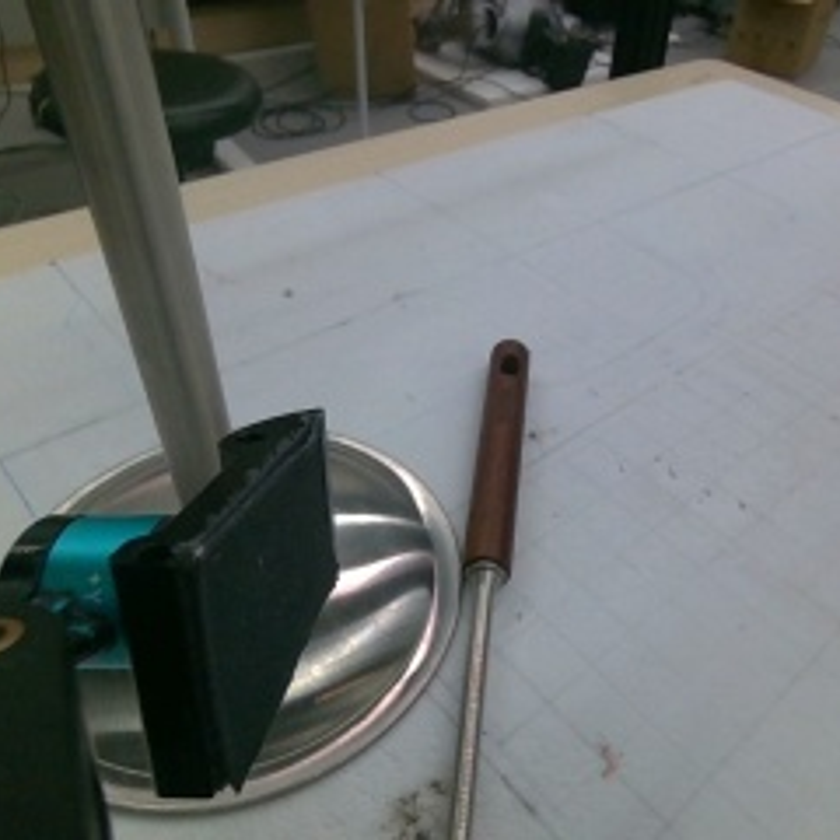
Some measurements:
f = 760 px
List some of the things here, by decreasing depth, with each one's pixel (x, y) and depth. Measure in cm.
black office chair: [204, 99]; 109.3 cm
wooden handled utensil: [488, 544]; 25.6 cm

